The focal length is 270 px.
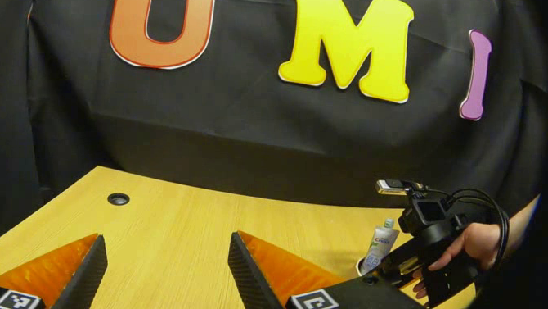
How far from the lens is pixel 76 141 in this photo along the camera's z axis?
0.58 meters

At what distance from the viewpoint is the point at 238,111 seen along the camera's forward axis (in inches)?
23.91

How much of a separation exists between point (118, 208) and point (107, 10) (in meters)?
0.57

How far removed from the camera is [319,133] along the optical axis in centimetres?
64.2

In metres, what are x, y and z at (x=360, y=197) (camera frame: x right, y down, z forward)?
(0.262, 0.139, 0.736)

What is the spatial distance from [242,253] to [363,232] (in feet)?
1.90

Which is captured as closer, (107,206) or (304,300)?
(304,300)

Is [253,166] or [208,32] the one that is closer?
[208,32]

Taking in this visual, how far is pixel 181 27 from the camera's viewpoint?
0.53 m

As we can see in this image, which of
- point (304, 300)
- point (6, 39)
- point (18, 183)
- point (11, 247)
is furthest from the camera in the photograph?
point (18, 183)

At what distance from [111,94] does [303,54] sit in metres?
0.49

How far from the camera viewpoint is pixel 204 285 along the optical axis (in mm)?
367

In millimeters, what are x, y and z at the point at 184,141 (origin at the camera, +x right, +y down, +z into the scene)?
(-219, -36, 616)

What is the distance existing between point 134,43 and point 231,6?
26.4 centimetres

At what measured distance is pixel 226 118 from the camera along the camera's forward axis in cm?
60.8

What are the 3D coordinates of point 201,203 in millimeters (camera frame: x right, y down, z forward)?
(-166, 134, 595)

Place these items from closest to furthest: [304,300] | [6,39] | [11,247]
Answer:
[304,300] → [11,247] → [6,39]

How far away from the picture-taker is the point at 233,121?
0.61m

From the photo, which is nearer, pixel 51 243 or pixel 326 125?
pixel 51 243

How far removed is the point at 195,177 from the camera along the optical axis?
66.2 centimetres

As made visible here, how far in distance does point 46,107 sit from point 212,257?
64.7 centimetres

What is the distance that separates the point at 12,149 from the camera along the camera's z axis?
1.508ft

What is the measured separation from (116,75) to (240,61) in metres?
0.31
